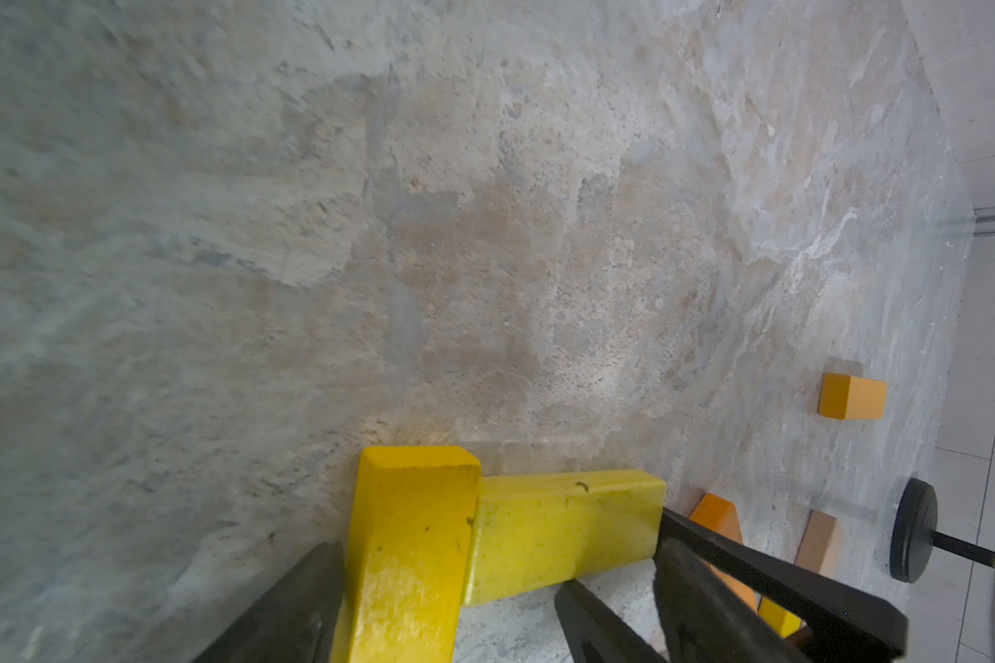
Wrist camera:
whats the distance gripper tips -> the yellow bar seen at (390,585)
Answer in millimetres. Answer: The fingertips are 26 mm from the yellow bar seen at (390,585).
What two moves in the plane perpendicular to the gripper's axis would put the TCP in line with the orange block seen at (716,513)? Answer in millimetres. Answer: Aligning the claw with the orange block seen at (716,513) in the gripper's own frame takes 103 mm right and 65 mm down.
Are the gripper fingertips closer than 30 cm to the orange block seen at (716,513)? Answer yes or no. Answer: yes
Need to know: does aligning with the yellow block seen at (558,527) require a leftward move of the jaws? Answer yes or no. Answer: no
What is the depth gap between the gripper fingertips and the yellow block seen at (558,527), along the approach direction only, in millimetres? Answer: 13 mm ahead.
